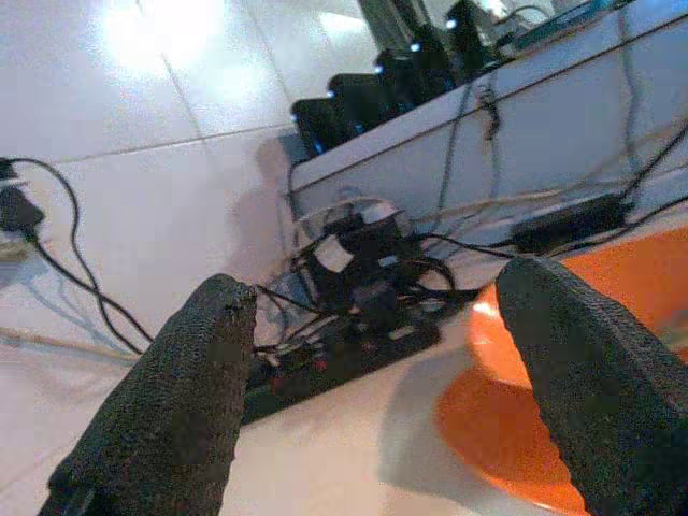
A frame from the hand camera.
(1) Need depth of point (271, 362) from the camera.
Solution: 18.1 in
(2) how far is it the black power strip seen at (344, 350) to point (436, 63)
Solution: 17.5 in
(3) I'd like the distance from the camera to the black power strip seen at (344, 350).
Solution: 17.2 in
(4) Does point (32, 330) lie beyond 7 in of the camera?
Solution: yep
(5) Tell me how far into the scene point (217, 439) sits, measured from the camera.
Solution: 3.0 in
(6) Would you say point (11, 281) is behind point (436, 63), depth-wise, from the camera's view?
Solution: nope
